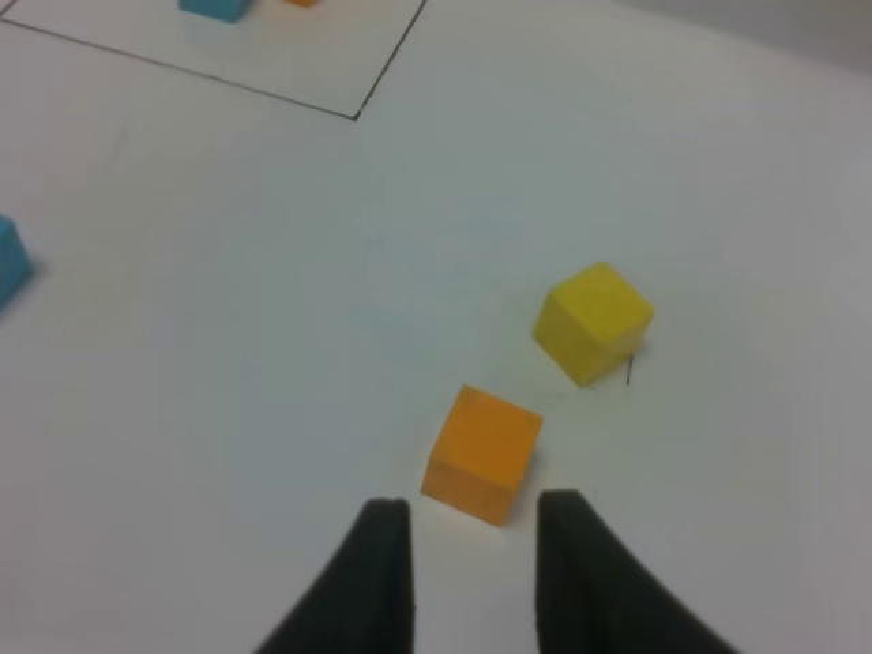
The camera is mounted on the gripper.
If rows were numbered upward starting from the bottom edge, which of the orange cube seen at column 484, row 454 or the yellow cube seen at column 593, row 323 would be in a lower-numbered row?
the orange cube
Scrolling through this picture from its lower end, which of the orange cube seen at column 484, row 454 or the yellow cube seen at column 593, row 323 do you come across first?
the orange cube
